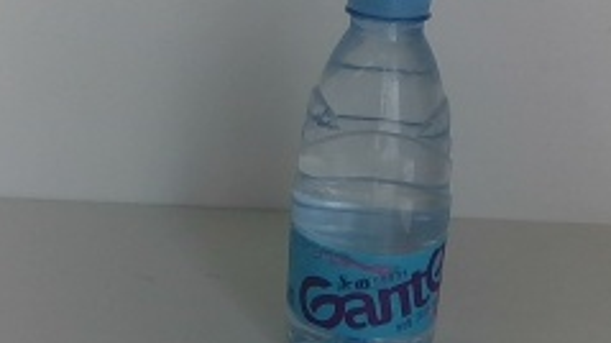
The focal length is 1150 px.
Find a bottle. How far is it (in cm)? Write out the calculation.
Position in the image: (371, 162)
Endpoints: (298, 167), (449, 176)
Span in the image = √((449 − 298)² + (176 − 167)²) = 151 px
True span ≈ 6.3 cm
Depth = focal length × true span ÷ span in the image = 1150 × 6.3 ÷ 151 = 48.0 cm
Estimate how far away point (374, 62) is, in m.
0.47
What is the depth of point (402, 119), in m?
0.47
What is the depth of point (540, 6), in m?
0.62
